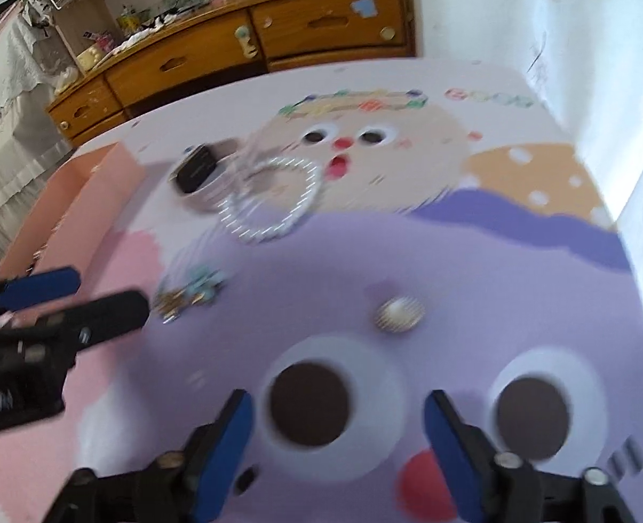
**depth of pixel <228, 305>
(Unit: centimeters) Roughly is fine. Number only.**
17

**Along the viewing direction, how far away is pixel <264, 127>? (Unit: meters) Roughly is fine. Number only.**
0.27

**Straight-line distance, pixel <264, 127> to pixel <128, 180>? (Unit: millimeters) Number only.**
133

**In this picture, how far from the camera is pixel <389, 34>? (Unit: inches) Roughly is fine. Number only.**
23

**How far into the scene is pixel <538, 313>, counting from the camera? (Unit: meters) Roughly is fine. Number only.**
0.13

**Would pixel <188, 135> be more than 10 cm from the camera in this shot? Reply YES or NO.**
YES.

